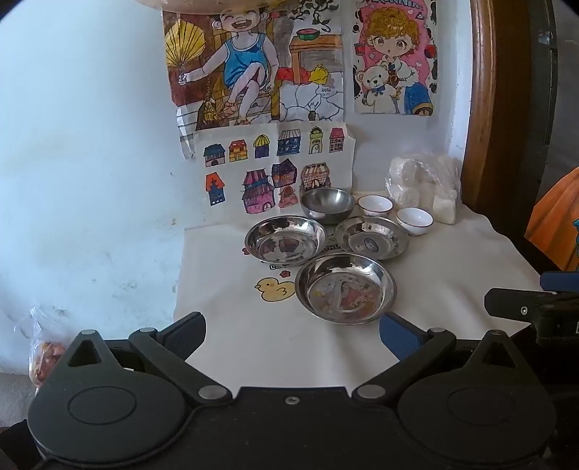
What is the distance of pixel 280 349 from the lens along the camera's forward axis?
380 millimetres

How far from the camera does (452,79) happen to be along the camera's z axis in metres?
0.568

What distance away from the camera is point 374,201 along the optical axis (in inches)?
26.39

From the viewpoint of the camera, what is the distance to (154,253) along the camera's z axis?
67.2cm

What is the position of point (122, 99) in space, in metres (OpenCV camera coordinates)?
(-0.365, -0.320, 0.430)

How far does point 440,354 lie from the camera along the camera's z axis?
2.92 inches

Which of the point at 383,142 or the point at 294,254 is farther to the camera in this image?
the point at 383,142

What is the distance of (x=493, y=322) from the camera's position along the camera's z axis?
366mm

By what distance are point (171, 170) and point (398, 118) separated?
1.921 ft

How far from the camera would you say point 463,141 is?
0.636 m

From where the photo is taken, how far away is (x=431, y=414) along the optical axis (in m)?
0.047

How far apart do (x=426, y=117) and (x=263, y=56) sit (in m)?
0.472

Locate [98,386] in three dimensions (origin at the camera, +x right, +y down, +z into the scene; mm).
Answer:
(-50, 36, 50)

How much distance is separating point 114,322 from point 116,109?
2.289 feet

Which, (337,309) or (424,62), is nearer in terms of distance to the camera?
(337,309)

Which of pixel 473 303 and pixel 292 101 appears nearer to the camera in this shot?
pixel 473 303

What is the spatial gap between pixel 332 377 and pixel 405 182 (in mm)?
494

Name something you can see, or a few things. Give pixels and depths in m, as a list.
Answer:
- steel bowl (328, 205): 0.654 m
